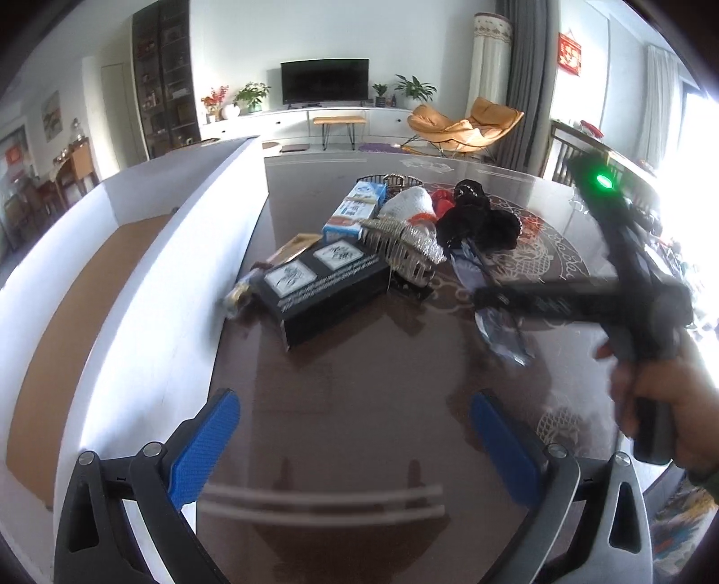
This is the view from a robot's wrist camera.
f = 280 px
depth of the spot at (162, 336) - 13 cm
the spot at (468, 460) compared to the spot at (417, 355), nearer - the spot at (468, 460)
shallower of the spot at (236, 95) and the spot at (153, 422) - the spot at (153, 422)
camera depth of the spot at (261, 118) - 222 cm
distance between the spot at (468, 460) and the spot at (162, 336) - 21 cm
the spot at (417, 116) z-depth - 188 cm
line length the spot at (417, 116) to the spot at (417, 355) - 242 cm
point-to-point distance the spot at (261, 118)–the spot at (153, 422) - 305 cm
